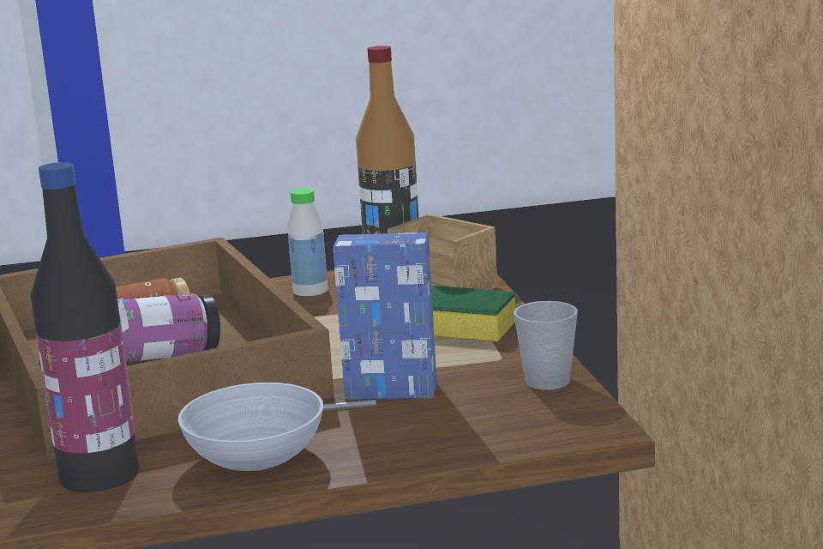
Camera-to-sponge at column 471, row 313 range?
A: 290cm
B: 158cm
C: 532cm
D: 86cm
B
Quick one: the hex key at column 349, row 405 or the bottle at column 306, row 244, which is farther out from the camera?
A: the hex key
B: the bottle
B
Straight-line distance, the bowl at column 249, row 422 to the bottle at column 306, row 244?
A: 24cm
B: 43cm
B
